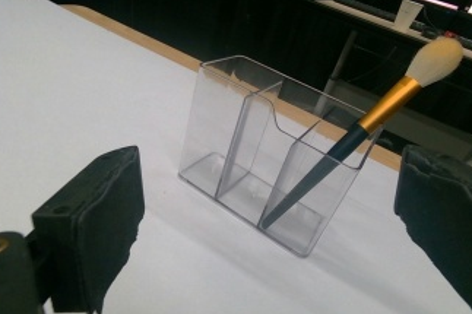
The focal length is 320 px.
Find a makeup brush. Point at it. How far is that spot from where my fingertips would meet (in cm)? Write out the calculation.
Where the fingertips would meet: at (265, 160), depth ≈ 11.2 cm
Makeup brush: at (436, 62), depth ≈ 20.4 cm
Forward = object depth − fingertip depth = 20.4 − 11.2 = 9.2 cm
Right of the fingertips ≈ 11.8 cm
Down from the fingertips ≈ -5.8 cm
Total distance = √(forward² + right² + down²) = √(9.2² + 11.8² + (-5.8)²) = 16.0 cm
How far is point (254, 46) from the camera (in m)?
2.003
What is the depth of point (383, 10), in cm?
156.8
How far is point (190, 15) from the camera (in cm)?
157.2
